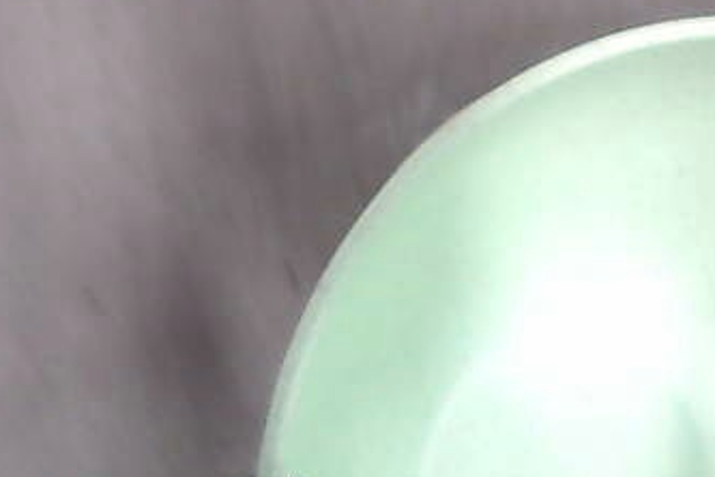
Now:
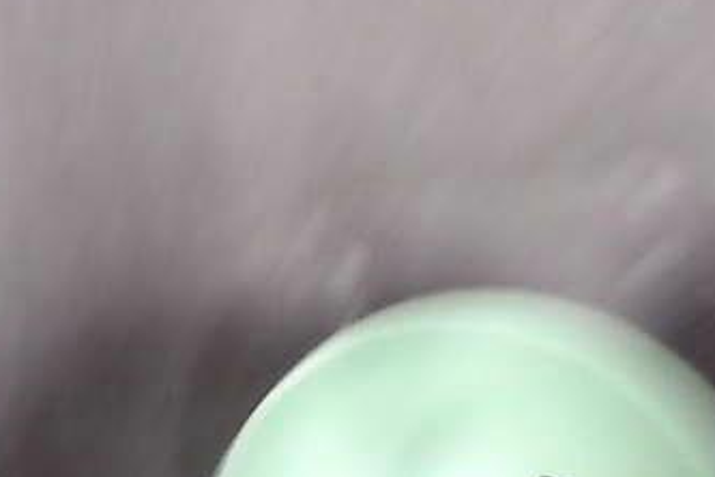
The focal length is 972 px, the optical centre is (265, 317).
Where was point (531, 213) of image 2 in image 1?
hidden
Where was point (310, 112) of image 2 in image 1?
out of view
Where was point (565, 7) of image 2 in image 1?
out of view
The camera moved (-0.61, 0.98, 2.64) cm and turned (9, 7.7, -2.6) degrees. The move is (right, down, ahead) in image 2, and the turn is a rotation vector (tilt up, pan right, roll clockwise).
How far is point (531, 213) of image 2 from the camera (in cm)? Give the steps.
Match in image 1: hidden, so can't triangulate
Depth ≈ 37.5 cm
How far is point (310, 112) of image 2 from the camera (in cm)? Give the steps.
Match in image 1: out of view, so can't triangulate
Depth ≈ 38.4 cm
